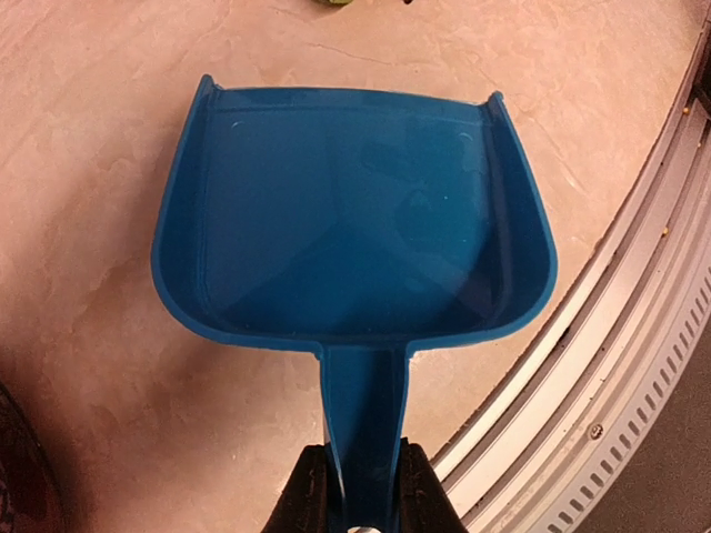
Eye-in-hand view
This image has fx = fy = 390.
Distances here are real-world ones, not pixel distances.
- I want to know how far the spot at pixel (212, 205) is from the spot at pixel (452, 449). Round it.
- 17 cm.
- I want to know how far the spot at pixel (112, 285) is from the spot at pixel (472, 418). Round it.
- 20 cm.
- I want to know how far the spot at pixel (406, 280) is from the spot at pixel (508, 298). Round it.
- 3 cm.
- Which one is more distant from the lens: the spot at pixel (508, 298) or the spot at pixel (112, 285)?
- The spot at pixel (112, 285).
